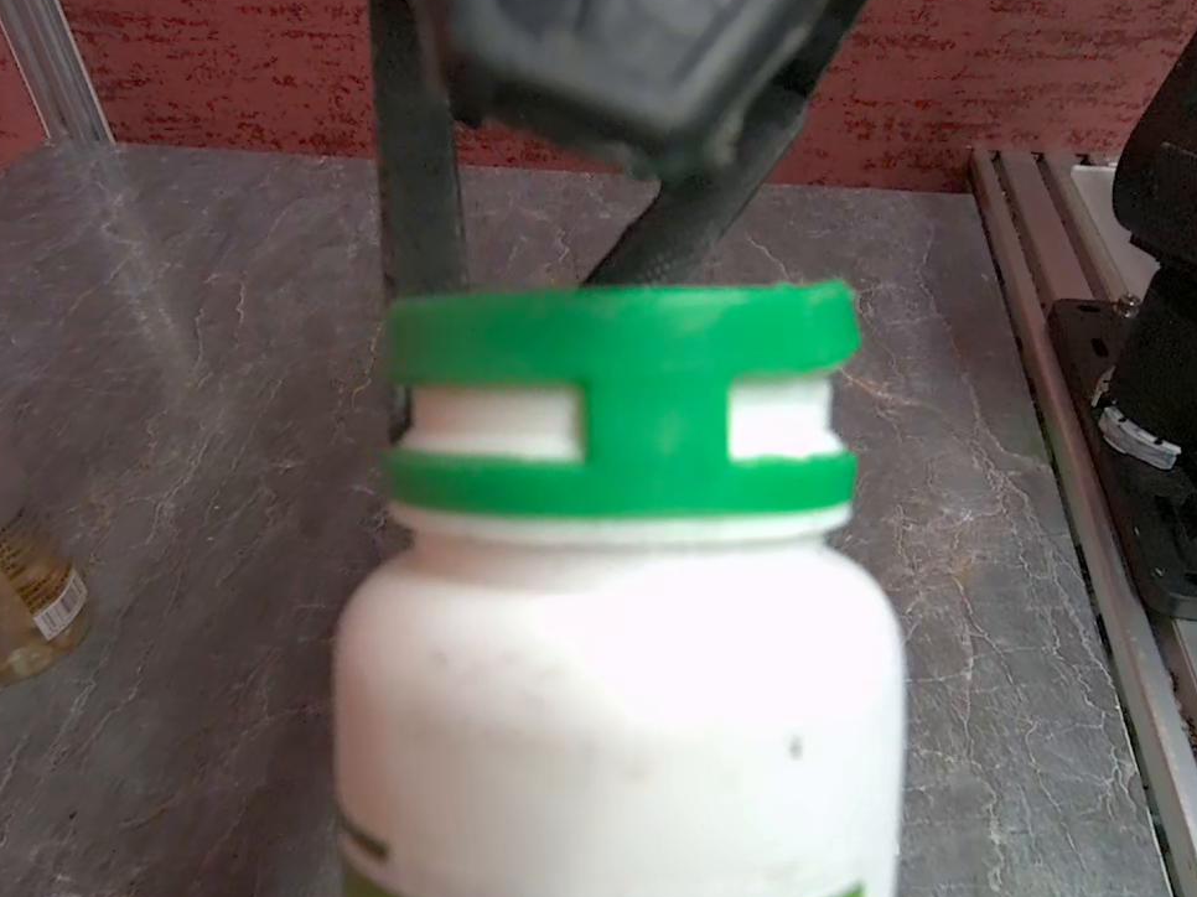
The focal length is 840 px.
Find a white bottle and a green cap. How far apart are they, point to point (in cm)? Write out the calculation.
White bottle: pixel (620, 743), depth ≈ 5.4 cm
Green cap: pixel (620, 350), depth ≈ 5.6 cm
Gap across the image ≈ 2.4 cm
Depth gap = 5.6 − 5.4 = 0.2 cm
Straight-line distance = √(gap across the image² + depth gap²) = √(2.4² + 0.2²) = 2.4 cm
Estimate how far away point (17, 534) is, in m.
0.276
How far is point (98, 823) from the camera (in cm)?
25.9
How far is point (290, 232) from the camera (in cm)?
54.4
